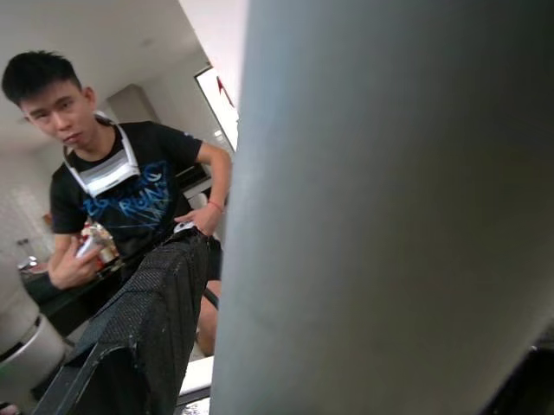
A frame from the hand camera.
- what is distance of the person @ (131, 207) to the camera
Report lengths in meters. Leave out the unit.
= 1.018
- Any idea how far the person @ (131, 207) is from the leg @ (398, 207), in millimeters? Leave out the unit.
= 1066
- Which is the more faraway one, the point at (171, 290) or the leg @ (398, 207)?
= point at (171, 290)
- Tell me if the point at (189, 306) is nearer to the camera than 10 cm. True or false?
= true
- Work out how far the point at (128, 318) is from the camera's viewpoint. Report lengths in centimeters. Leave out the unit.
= 6.6
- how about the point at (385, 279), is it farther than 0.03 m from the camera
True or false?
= true
